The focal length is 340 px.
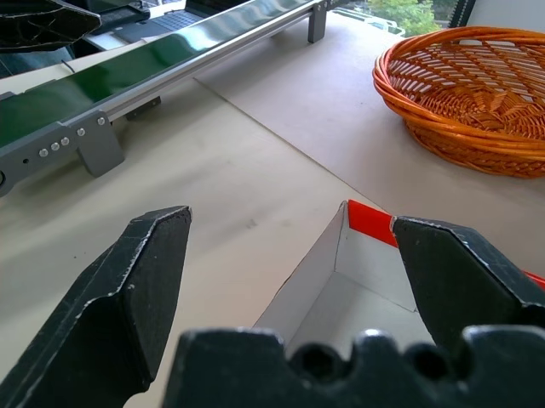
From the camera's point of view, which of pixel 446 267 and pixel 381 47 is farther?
pixel 381 47

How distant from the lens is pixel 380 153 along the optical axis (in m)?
0.338

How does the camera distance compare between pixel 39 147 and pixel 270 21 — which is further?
pixel 270 21

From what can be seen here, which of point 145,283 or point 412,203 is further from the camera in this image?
point 412,203

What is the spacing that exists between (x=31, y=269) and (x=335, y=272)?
238mm

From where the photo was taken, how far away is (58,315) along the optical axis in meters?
0.056

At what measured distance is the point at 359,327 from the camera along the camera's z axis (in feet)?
0.729

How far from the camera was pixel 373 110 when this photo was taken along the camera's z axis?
0.389m

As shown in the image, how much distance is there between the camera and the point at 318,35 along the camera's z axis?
1.713 ft

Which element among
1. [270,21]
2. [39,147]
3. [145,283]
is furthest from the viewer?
[270,21]

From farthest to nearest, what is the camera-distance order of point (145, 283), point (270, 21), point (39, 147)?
1. point (270, 21)
2. point (39, 147)
3. point (145, 283)

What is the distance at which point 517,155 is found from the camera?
0.282 meters

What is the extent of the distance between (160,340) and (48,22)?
0.235m

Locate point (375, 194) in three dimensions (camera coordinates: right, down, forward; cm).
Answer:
(9.5, -1.0, 30.1)

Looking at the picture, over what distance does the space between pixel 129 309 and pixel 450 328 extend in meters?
0.068

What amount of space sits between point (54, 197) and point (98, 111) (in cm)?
9.3

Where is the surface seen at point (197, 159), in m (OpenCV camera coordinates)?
(-0.073, -0.048, 0.344)

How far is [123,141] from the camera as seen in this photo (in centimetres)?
36.5

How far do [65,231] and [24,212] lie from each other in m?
0.053

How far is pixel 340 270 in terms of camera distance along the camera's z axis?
25.0cm

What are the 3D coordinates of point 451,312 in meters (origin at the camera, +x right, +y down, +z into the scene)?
(0.041, 0.024, 0.075)

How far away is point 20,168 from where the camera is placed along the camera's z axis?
0.258m

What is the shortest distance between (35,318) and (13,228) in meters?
0.103
